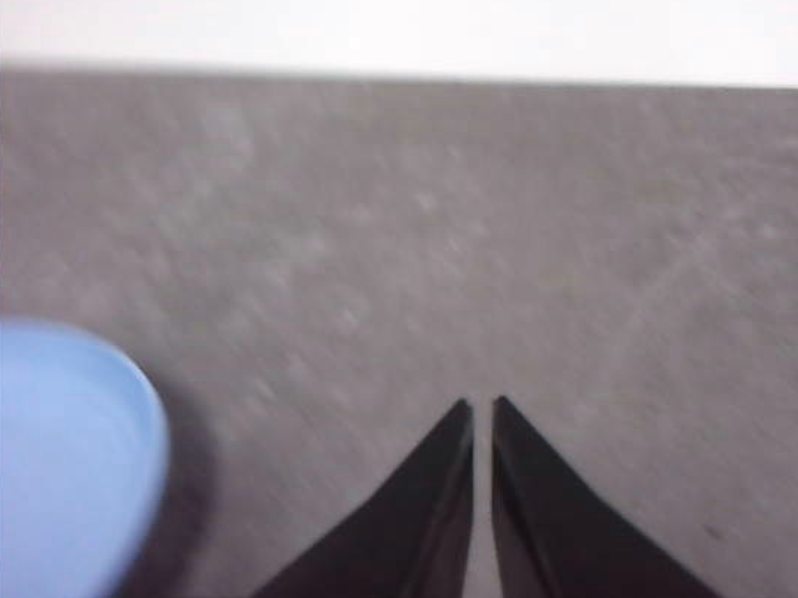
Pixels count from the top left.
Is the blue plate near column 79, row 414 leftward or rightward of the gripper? left
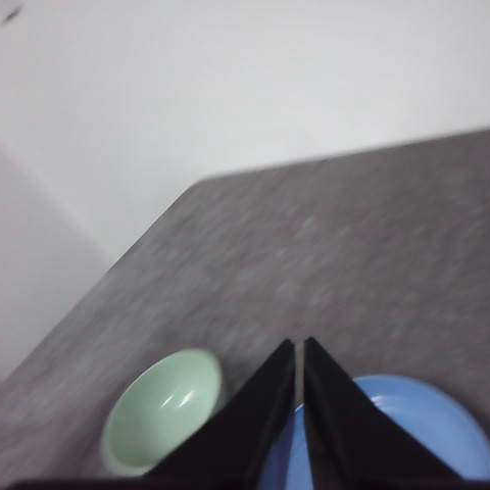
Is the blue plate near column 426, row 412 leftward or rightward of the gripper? right
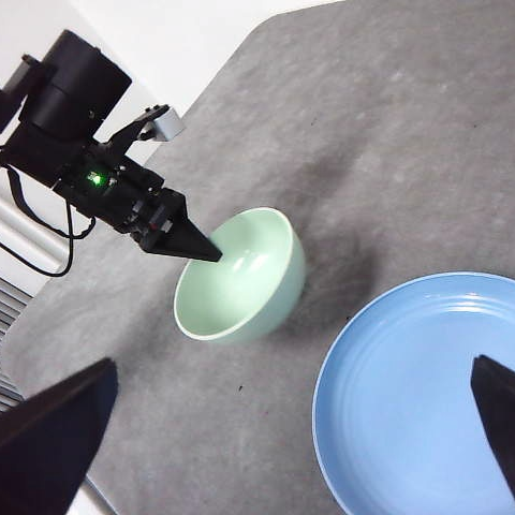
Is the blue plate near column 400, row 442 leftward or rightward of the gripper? right
